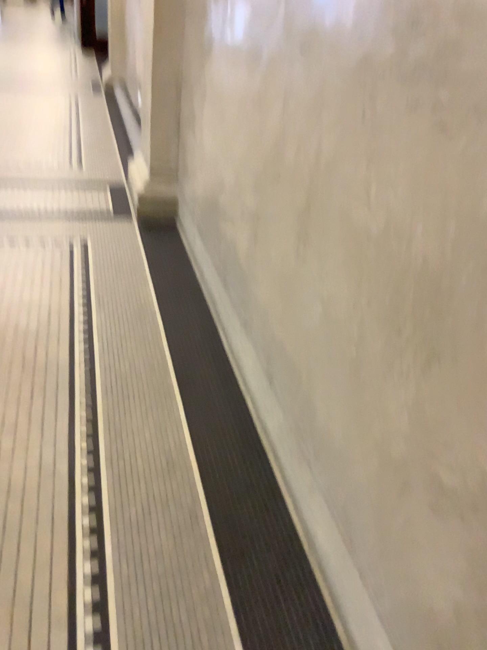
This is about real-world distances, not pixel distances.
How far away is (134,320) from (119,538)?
1.23m

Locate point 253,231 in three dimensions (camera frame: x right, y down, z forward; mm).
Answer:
(34, -345, 2014)

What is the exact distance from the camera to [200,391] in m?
2.22

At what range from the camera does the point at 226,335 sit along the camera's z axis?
2479 millimetres

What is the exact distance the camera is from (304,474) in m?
1.64

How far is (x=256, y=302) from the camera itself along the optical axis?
202 centimetres

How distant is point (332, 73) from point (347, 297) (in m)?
0.56

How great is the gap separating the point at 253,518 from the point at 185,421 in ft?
1.61

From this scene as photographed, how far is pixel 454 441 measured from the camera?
0.95m

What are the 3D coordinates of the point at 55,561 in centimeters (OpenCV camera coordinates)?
(-53, 67, 151)

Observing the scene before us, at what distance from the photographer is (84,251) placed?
10.6 feet

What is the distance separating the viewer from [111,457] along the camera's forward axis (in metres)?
1.86

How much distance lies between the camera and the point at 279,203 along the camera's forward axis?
1.75m

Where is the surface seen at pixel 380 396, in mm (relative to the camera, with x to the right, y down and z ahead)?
(300, 161, 1188)

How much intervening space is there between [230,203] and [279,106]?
2.09 ft

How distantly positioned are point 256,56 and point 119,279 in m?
1.46

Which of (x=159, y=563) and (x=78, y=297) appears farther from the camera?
(x=78, y=297)

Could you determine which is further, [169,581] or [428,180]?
[169,581]

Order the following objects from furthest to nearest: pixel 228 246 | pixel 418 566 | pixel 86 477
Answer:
pixel 228 246 > pixel 86 477 > pixel 418 566

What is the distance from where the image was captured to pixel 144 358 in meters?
2.37

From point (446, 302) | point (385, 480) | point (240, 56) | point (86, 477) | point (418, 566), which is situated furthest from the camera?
point (240, 56)

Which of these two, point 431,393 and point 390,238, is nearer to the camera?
point 431,393

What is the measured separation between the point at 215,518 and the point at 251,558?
0.17 m
